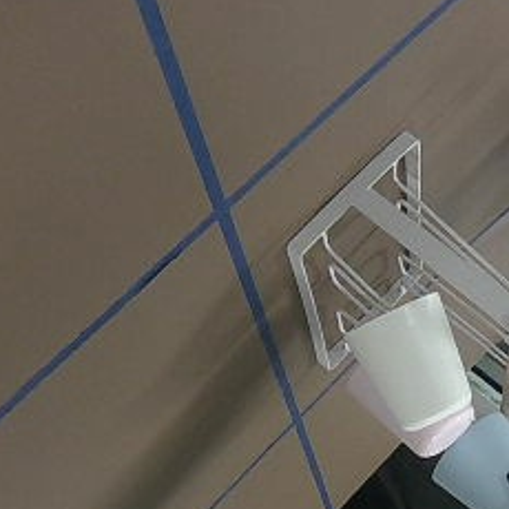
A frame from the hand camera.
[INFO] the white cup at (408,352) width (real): 2.5 inches
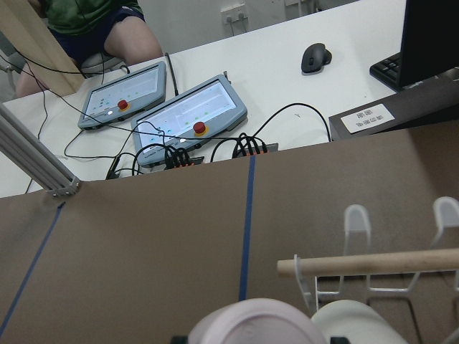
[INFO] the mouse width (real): 3.1 inches
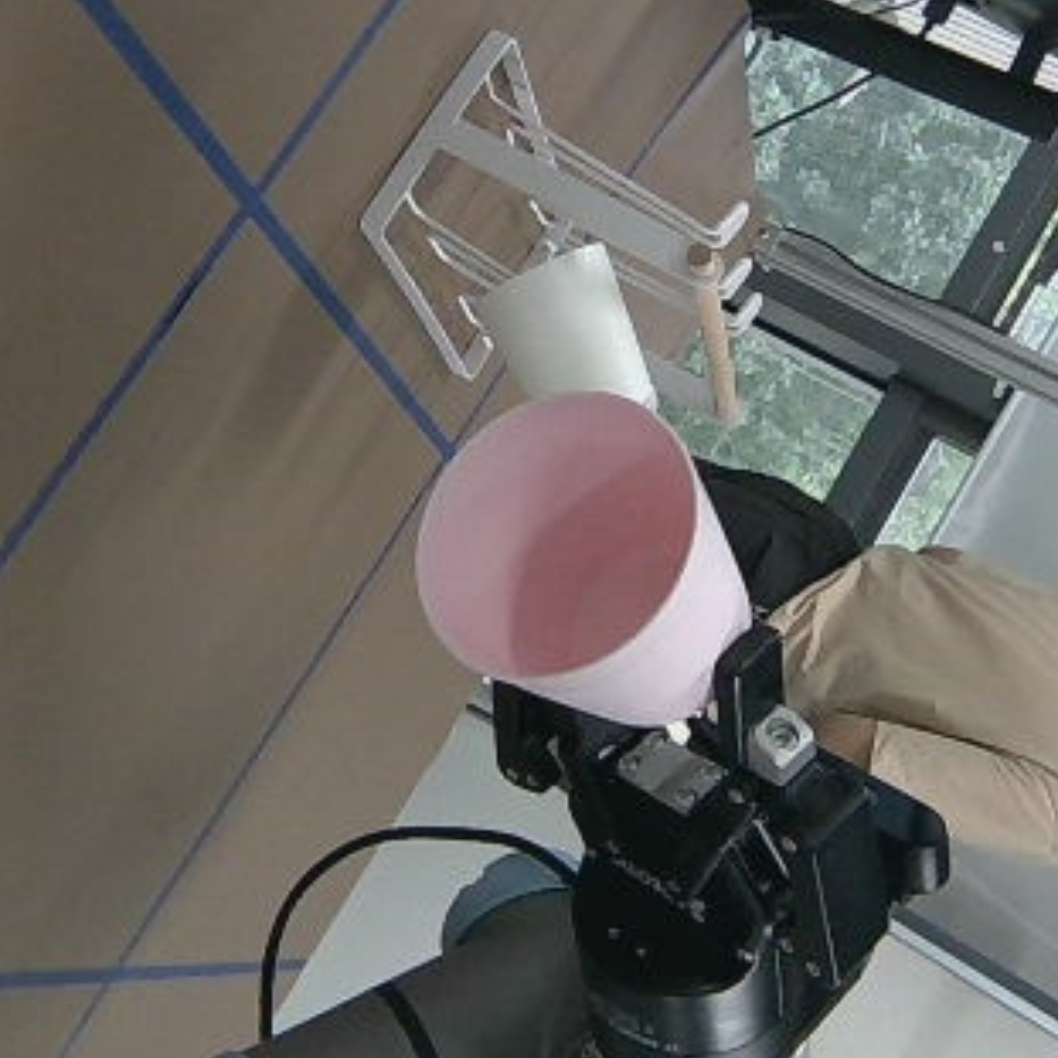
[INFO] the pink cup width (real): 3.8 inches
